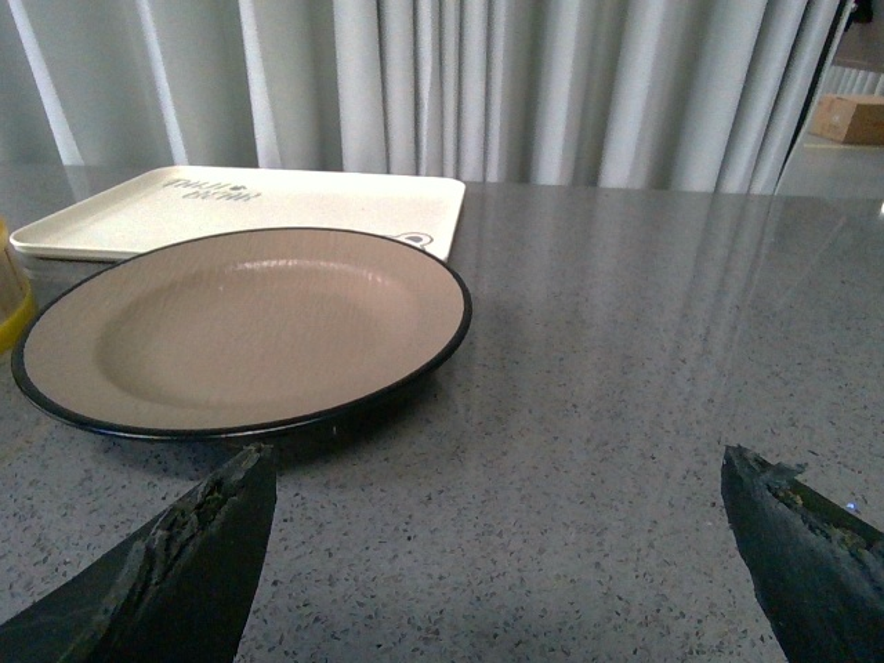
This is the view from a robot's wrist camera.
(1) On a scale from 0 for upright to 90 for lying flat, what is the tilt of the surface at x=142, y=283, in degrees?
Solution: 65
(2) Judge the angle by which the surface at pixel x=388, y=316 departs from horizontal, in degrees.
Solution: 33
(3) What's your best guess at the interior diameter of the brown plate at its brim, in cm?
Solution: 20.0
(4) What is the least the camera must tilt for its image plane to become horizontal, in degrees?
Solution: 60
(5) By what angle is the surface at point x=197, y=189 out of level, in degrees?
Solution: 2
